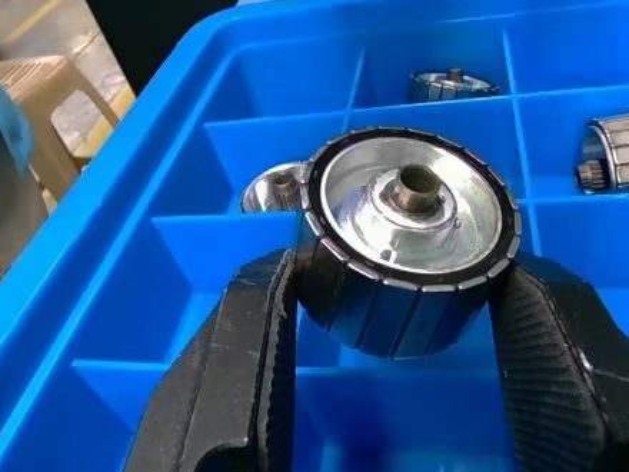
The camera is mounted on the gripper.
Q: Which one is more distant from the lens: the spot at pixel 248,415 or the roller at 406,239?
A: roller at 406,239
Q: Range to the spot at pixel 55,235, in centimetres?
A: 13.9
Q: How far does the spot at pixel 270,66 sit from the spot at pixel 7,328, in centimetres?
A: 13.1
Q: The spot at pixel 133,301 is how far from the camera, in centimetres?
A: 14.7
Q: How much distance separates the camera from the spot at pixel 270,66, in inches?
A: 8.2
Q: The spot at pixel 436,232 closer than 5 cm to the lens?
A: nope
